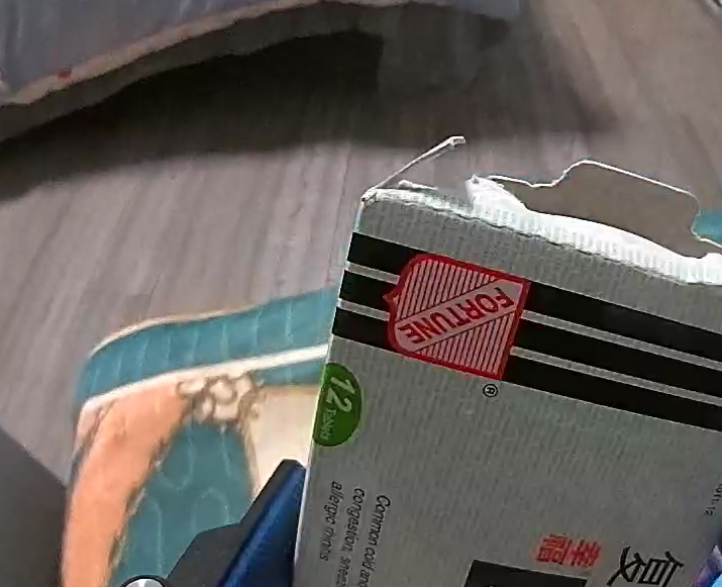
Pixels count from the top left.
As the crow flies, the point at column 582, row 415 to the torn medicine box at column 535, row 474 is 1 cm.
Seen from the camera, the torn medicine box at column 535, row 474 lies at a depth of 9 cm.
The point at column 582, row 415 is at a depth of 8 cm.
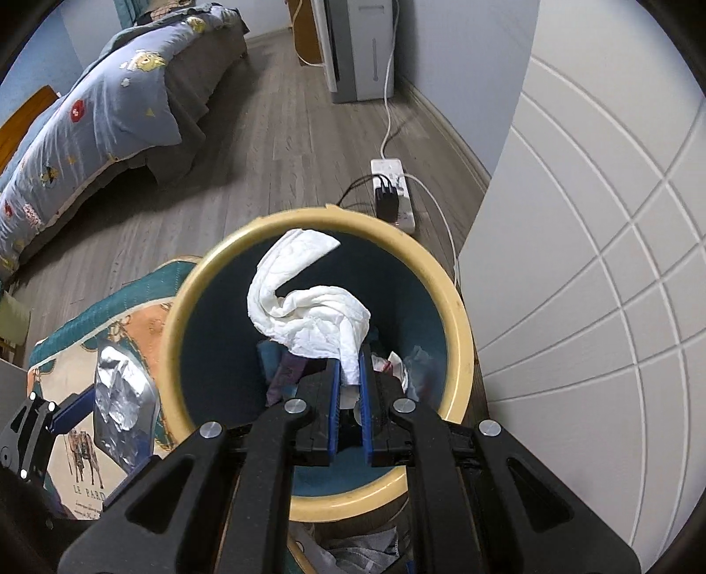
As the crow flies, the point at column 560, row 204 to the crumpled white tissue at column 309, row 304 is 23 cm.
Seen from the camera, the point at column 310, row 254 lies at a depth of 14 cm.
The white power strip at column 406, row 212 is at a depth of 54 cm.
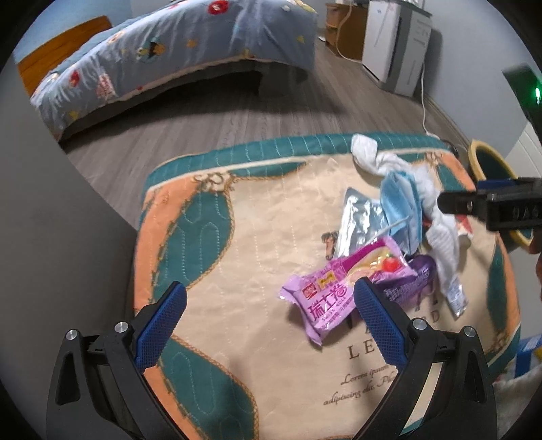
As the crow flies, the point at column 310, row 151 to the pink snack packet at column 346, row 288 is 17 cm.
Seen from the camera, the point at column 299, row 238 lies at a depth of 21 cm.
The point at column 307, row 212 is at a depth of 22 cm.
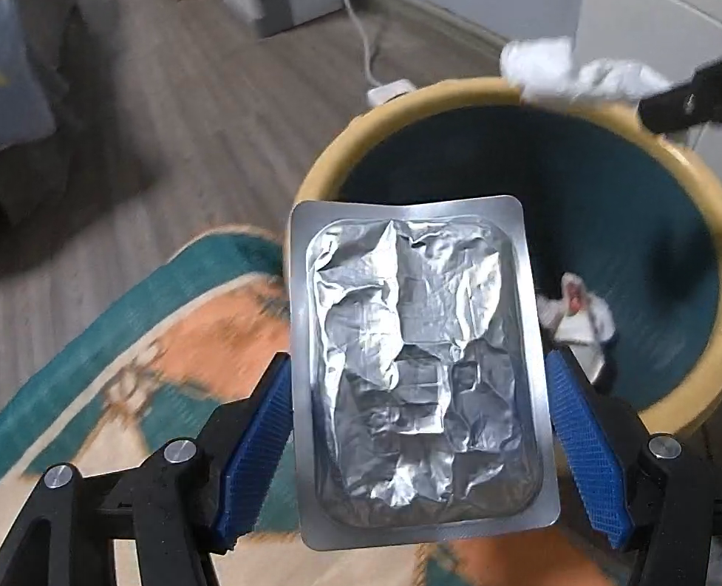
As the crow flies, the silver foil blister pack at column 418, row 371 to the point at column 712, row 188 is 23 cm.
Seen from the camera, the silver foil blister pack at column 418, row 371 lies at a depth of 11 cm.
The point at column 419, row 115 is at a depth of 28 cm.
